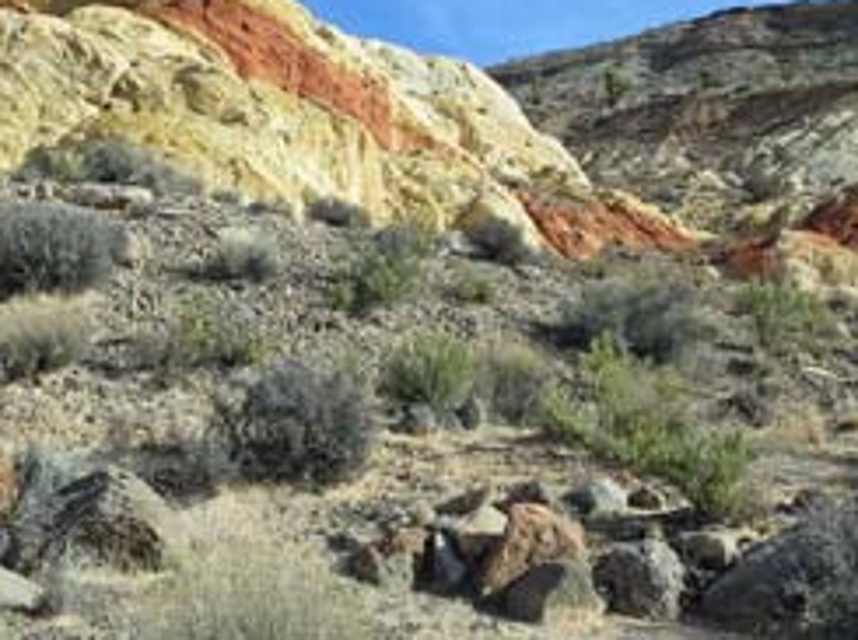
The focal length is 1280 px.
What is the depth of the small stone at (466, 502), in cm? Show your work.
Edges: (438, 515), (491, 489)
Real size ≈ 34.1 cm
Size in pixels = √((491 - 438)² + (515 - 489)²) = 59 px
Depth = focal length × real size / size in pixels = 1280 × 34.1 / 59 = 739.8 cm
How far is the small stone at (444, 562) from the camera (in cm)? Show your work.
Edges: (445, 532), (445, 594)
Real size ≈ 31.1 cm
Size in pixels = 594 - 532 = 62 px
Depth = focal length × real size / size in pixels = 1280 × 31.1 / 62 = 642.1 cm
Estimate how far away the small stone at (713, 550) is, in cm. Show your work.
Edges: (677, 549), (741, 549)
Real size ≈ 33.5 cm
Size in pixels = 741 - 677 = 64 px
Depth = focal length × real size / size in pixels = 1280 × 33.5 / 64 = 670.0 cm
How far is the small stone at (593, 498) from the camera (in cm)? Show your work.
Edges: (564, 498), (627, 491)
Real size ≈ 38.5 cm
Size in pixels = √((627 - 564)² + (498 - 491)²) = 63 px
Depth = focal length × real size / size in pixels = 1280 × 38.5 / 63 = 782.2 cm
